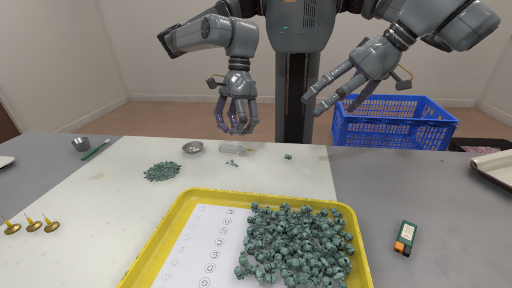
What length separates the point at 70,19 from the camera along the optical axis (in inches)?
99.14

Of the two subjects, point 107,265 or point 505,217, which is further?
point 505,217

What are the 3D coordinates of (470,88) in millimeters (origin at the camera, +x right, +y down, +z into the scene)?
(2532, -655, 2675)

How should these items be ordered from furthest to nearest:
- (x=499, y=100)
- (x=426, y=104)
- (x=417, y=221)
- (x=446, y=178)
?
1. (x=499, y=100)
2. (x=426, y=104)
3. (x=446, y=178)
4. (x=417, y=221)

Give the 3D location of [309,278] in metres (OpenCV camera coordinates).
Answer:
(0.085, 0.214, 0.361)

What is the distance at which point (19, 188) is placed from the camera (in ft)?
1.965

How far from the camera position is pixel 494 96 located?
8.298 feet

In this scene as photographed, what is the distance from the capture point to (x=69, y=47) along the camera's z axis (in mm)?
2522

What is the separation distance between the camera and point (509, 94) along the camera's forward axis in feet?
7.724

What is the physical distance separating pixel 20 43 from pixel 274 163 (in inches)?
110.28

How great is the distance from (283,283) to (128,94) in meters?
3.785

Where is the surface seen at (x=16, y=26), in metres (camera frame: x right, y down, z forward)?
(-2.153, -1.056, 2.037)

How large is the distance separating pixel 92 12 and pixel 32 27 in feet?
2.661

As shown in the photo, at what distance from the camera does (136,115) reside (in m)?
2.953

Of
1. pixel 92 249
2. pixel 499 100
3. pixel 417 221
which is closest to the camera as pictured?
pixel 92 249

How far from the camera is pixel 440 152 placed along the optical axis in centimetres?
66.9

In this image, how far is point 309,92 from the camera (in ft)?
1.696

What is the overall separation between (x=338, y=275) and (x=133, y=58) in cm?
362.0

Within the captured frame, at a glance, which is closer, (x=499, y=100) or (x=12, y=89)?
(x=12, y=89)

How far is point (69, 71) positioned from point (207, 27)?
287.2cm

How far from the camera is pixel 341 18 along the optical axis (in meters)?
2.525

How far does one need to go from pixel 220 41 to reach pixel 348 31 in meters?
2.549

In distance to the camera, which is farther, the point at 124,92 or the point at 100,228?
the point at 124,92
